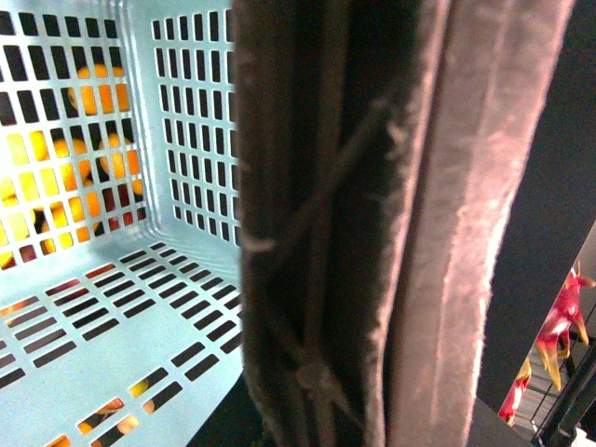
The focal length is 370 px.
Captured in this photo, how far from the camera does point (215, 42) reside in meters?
0.273

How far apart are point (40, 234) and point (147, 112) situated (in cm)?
13.0

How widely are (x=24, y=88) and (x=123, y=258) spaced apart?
15.4 centimetres

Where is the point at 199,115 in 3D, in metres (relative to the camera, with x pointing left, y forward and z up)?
(0.079, 0.299, 0.092)

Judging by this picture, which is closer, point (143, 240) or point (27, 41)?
point (27, 41)

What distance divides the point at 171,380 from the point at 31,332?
0.113 meters

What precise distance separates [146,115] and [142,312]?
0.166 m

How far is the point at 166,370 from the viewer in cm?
23.2

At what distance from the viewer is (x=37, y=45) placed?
0.256 metres

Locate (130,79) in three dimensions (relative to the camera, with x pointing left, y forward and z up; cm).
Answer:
(13.7, 30.3, 12.2)

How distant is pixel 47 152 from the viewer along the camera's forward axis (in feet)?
0.904

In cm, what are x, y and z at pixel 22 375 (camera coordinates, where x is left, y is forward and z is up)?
(16.8, 22.5, -9.0)

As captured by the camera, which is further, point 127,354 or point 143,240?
point 143,240

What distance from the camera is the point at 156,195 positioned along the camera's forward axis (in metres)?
0.343

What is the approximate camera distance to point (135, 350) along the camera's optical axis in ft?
0.801

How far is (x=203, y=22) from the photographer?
0.272m

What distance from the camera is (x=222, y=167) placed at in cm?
30.7

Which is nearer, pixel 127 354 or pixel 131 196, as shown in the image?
pixel 127 354

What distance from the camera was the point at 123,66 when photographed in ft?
0.979

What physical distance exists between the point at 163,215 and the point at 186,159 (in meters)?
0.064
